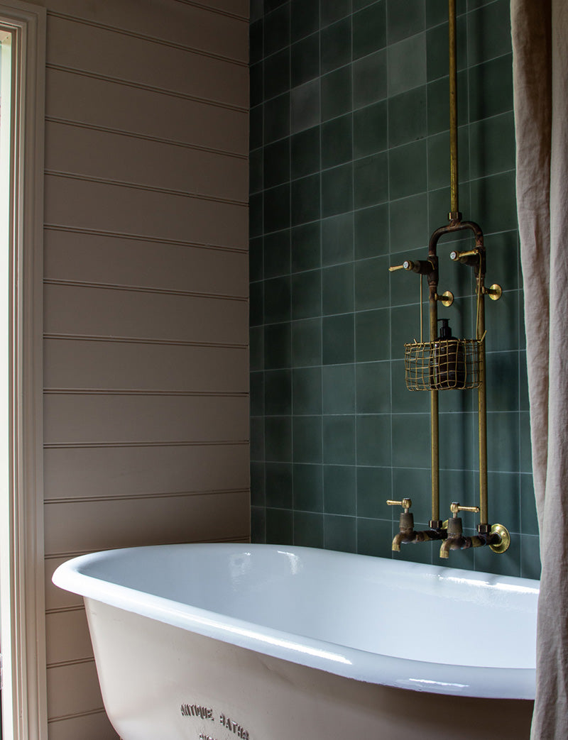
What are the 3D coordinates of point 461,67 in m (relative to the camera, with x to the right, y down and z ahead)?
(0.50, -0.85, 2.25)

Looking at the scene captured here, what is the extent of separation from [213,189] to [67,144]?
0.57 m

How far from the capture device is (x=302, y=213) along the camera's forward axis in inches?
112

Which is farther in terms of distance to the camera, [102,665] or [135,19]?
[135,19]

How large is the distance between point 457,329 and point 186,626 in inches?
44.4

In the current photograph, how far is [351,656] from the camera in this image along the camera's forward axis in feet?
4.20

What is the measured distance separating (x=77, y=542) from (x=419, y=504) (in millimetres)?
1113

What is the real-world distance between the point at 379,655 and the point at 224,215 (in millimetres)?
2057

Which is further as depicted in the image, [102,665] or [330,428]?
[330,428]

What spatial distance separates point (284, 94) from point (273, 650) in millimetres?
2161

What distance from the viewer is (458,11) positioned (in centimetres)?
227

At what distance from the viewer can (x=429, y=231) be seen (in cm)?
235

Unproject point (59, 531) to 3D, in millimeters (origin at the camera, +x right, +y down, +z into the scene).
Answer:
(-719, 518, 2559)

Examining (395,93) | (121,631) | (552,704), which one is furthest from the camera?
(395,93)

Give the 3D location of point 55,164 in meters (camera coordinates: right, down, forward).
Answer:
(-0.75, -0.68, 2.62)

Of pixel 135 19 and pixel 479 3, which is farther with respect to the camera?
pixel 135 19

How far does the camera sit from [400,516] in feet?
7.58

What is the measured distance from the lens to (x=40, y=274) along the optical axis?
2.56 meters

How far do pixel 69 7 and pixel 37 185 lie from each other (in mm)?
632

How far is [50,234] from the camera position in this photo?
260 cm

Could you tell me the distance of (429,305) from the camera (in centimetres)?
232

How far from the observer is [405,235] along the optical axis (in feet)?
7.97

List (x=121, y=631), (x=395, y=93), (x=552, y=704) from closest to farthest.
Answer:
(x=552, y=704)
(x=121, y=631)
(x=395, y=93)
